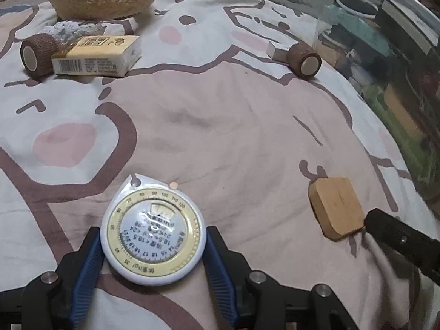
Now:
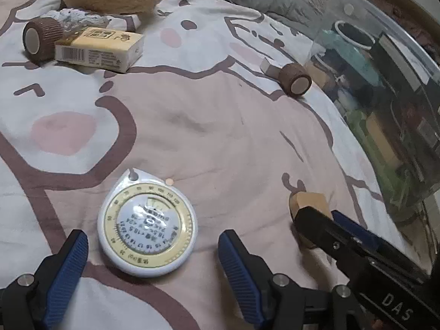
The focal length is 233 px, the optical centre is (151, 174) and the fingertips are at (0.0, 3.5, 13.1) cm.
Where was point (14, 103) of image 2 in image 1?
[16, 121]
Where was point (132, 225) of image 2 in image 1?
[136, 233]
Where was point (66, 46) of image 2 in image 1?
[62, 59]
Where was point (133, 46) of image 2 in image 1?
[127, 49]
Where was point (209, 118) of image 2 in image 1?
[214, 112]
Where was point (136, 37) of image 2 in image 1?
[131, 40]
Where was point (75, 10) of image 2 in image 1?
[69, 22]
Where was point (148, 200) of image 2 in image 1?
[152, 205]
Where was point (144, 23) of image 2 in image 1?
[141, 24]
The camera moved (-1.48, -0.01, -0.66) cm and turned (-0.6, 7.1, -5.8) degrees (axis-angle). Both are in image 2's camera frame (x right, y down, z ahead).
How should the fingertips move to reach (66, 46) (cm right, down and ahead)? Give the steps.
Same point in image 1: (62, 59)
Lens distortion: too large to triangulate
Estimated depth ≈ 17.8 cm
Right of the camera ≈ -7.7 cm
Down from the camera ≈ -11.7 cm
From the fingertips = (right, down, depth) - fingertips = (-7.7, -11.7, 17.8) - (0.0, 3.5, 13.1) = (-7.7, -15.2, 4.7) cm
Would closing now pinch that exact spot? no
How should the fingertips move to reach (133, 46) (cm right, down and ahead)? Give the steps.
Same point in image 1: (127, 49)
Lens distortion: too large to triangulate
Estimated depth ≈ 18.4 cm
Right of the camera ≈ -1.6 cm
Down from the camera ≈ -11.4 cm
From the fingertips = (right, down, depth) - fingertips = (-1.6, -11.4, 18.4) - (0.0, 3.5, 13.1) = (-1.6, -14.9, 5.3) cm
Would closing now pinch that exact spot? no
